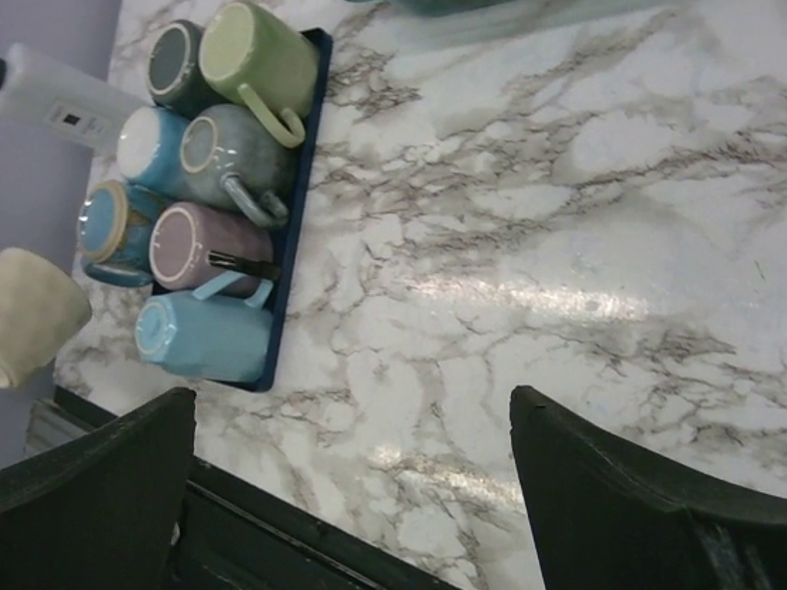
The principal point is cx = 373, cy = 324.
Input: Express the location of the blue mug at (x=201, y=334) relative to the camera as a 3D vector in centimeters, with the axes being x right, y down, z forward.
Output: (-14.7, 0.9, 47.6)
